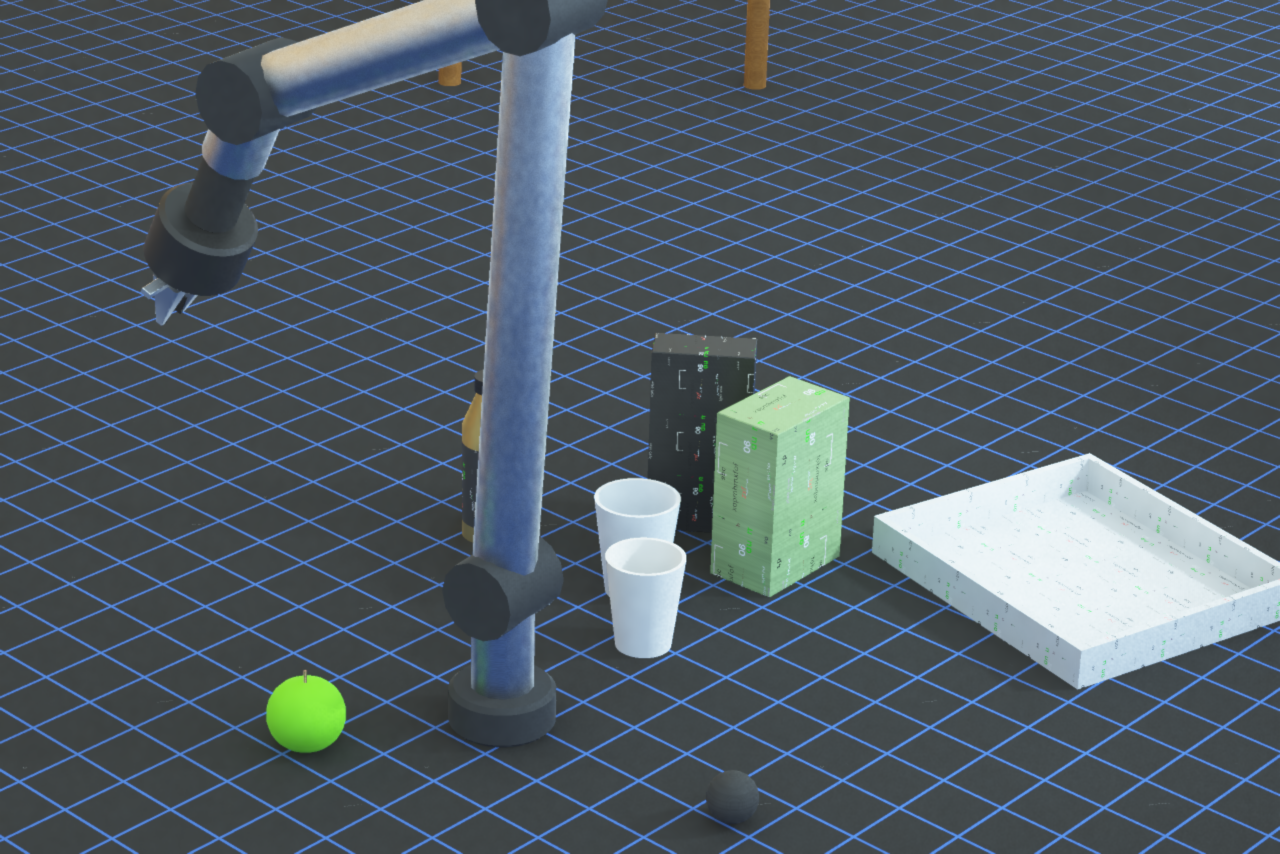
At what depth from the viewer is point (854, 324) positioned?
3.126m

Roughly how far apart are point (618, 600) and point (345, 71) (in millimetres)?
520

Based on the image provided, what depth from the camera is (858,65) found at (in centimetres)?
387.6

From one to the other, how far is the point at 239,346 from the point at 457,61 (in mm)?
922

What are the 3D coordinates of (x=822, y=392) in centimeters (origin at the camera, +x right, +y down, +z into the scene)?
(15.6, -3.0, 260.3)

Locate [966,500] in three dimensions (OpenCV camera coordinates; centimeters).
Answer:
(29.1, 6.5, 270.4)

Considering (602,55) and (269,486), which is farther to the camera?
(602,55)

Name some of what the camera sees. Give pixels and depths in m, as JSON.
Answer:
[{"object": "tray", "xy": [1082, 568], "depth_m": 2.650}, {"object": "ball", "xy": [732, 797], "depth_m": 2.249}]

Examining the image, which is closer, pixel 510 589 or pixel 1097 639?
pixel 510 589

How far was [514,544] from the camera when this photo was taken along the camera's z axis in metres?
2.300

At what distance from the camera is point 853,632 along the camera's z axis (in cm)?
254.2

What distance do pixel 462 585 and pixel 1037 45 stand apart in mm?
1880

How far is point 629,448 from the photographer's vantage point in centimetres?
284.8

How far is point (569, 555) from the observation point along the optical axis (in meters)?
2.652

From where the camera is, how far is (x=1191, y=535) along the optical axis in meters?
2.676

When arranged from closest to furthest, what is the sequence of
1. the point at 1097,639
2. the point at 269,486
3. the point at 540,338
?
the point at 540,338 → the point at 1097,639 → the point at 269,486

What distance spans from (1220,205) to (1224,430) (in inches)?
23.95

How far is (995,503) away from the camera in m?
2.726
